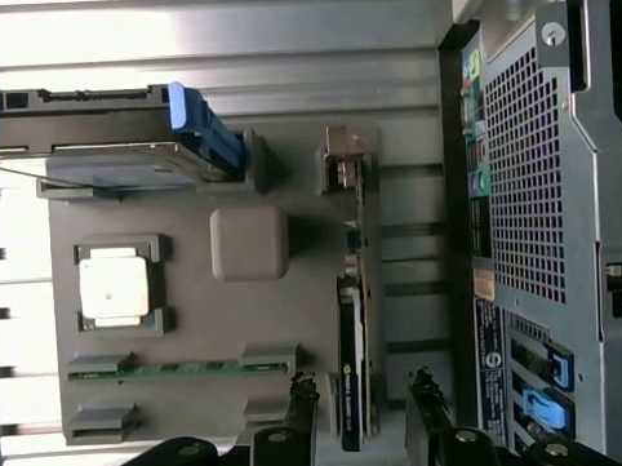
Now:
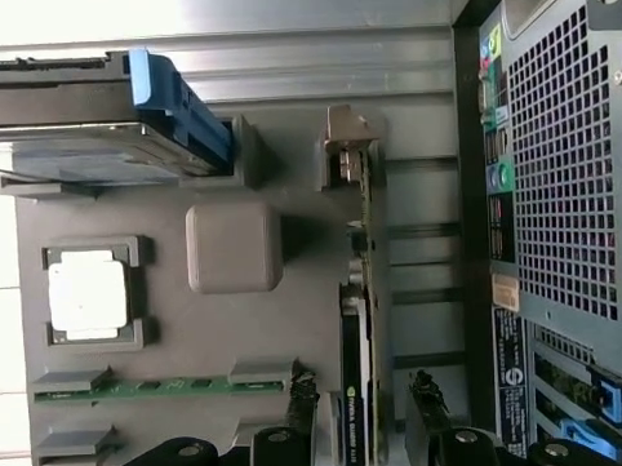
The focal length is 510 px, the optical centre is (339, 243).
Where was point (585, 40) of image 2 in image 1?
[541, 71]
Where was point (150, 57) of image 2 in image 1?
[185, 90]
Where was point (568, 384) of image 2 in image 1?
[531, 359]
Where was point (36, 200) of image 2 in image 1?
[68, 203]
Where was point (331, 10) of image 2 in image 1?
[330, 33]
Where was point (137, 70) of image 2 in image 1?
[175, 101]
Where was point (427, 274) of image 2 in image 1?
[416, 268]
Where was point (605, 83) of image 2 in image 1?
[555, 108]
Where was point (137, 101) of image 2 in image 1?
[174, 126]
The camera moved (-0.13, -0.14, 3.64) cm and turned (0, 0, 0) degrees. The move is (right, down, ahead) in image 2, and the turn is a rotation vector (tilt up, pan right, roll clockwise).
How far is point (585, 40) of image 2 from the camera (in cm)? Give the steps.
Match in image 1: (541, 71)
Lens distortion: small
With the camera's turn undone = (541, 71) rotated by (0, 0, 0) degrees = (541, 71)
Shift in x = 541 − 585 = -44 px
Pixels from centre = 541 − 339 = 202 px
Depth = (focal length × move right − pixels from centre × move ahead) / shift = (510 × (-0.13) − 202 × 3.64) / (-44) = (-66.3 − 735.28) / (-44) = -801.58 / (-44) = 18.2 cm
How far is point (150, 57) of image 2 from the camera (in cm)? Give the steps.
Match in image 1: (185, 90)
Lens distortion: small
With the camera's turn undone = (185, 90) rotated by (0, 0, 0) degrees = (185, 90)
Shift in x = 185 − 150 = 35 px
Pixels from centre = 185 − 339 = -154 px
Depth = (focal length × move right − pixels from centre × move ahead) / shift = (510 × (-0.13) − (-154) × 3.64) / 35 = (-66.3 − (-560.56)) / 35 = 494.26 / 35 = 14.1 cm
